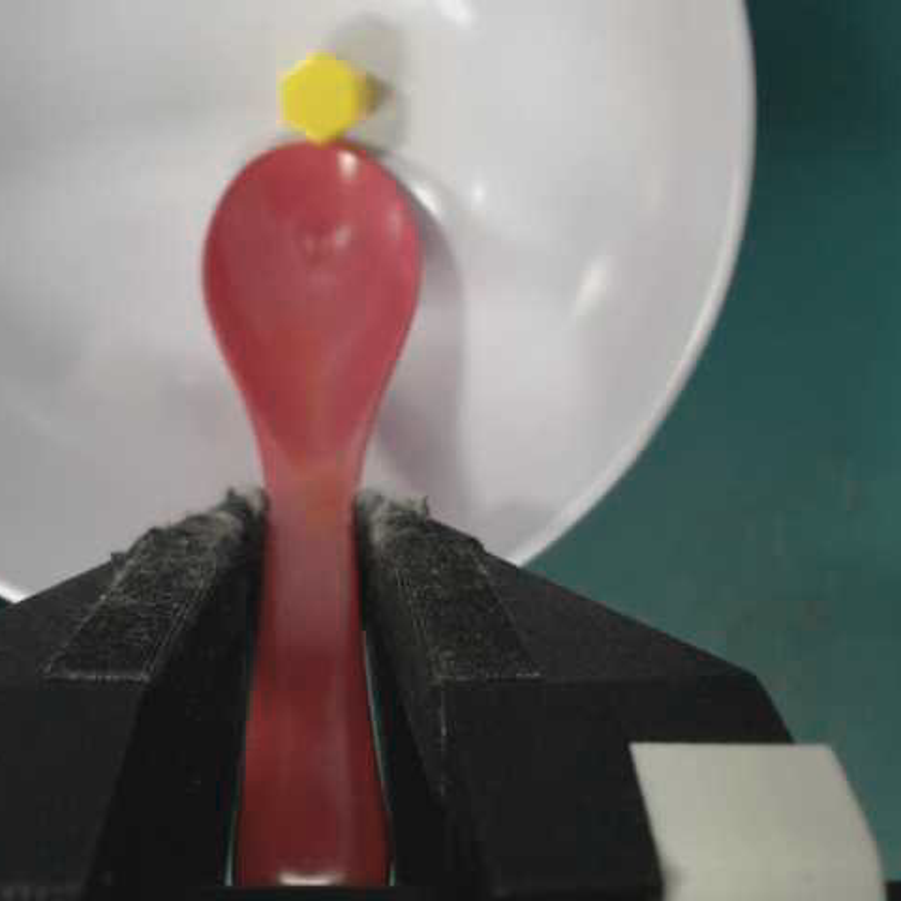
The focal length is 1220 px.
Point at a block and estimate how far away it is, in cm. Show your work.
Pixel: (321, 96)
Edges: (284, 75), (361, 121)
Size in pixels = √((361 - 284)² + (121 - 75)²) = 90 px
Actual size ≈ 1.6 cm
Depth = focal length × actual size / size in pixels = 1220 × 1.6 / 90 = 21.7 cm
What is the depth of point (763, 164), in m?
0.236
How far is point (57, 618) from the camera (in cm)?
10.3
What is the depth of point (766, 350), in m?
0.242
